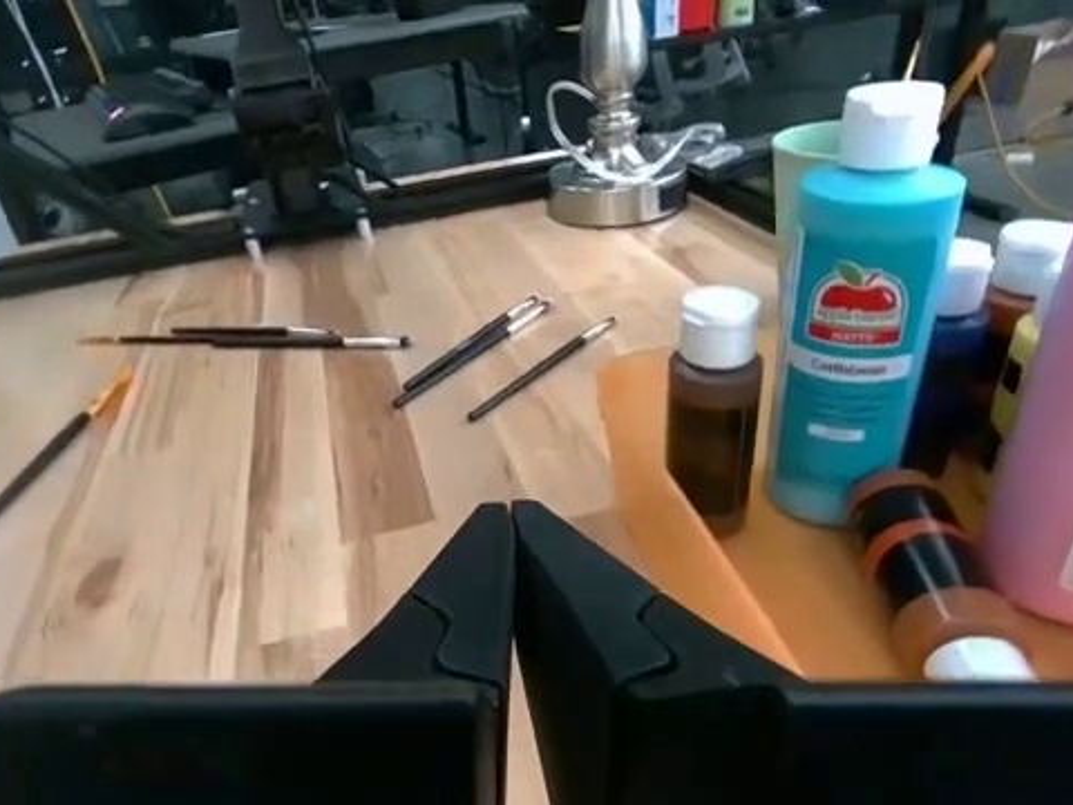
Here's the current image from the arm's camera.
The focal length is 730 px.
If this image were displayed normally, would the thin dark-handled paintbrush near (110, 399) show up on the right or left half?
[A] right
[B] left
B
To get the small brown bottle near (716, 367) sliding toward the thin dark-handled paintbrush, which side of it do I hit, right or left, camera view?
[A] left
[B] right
B
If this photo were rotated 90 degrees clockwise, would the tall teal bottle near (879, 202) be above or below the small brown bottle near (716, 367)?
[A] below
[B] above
A
